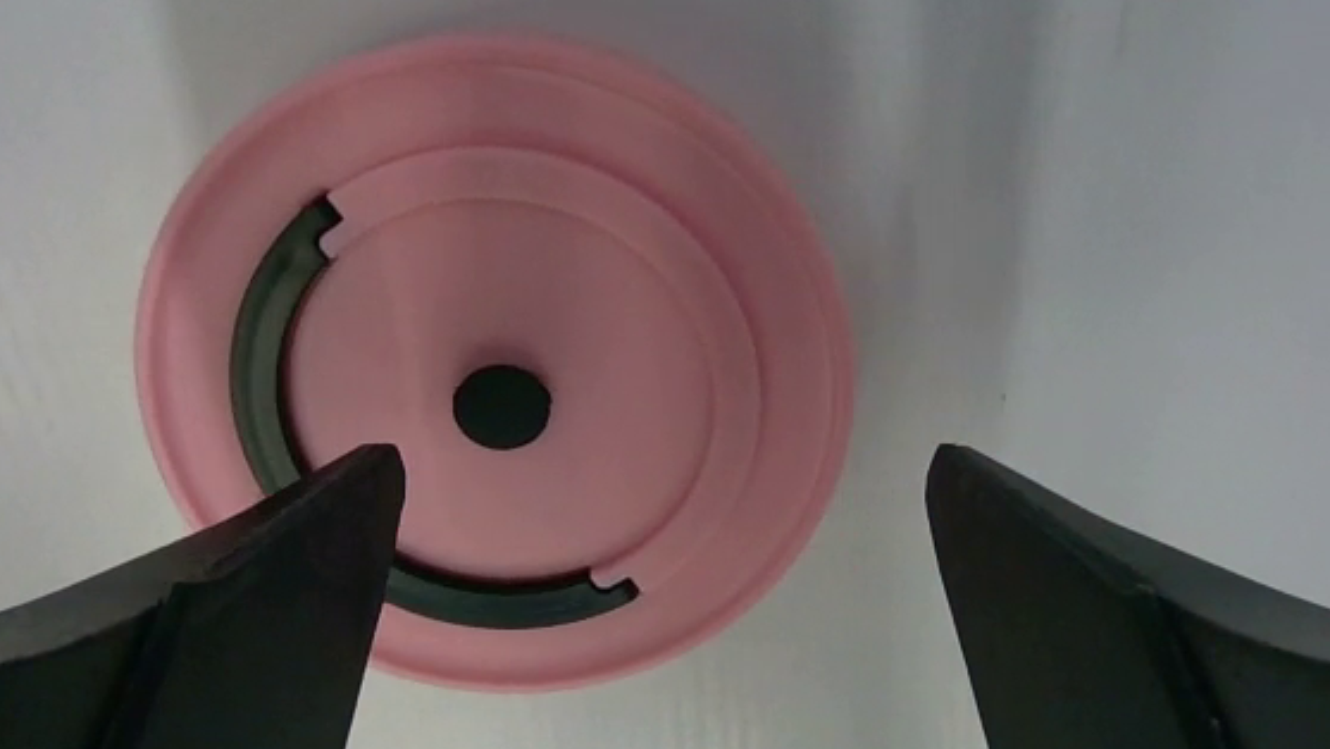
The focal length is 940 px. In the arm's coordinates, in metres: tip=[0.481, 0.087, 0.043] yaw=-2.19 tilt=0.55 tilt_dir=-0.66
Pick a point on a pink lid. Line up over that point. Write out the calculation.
Pink lid: pixel (558, 289)
Where the gripper would land: (660, 435)
Error right in the image ≈ -0.016 m
Error up in the image ≈ 0.027 m
Image right, in the arm's axes = (cos(yaw), sin(yaw)) = (cos(-2.19), sin(-2.19)) = (-0.580, -0.814)
Image up, in the arm's axes = (-sin(yaw), cos(yaw)) = (0.814, -0.580)
Move = error right * image right + error up * image up = -0.016 * (-0.580, -0.814) + 0.027 * (0.814, -0.580) = (0.031, -0.003) m
Target = tip + move = (0.481, 0.087) + (0.031, -0.003) = (0.512, 0.084) m
Length of the move = sqrt(0.031^2 + (-0.003)^2) = 0.031 m
Lined up already (within 0.02 m)? 0.031 >= 0.02, so no
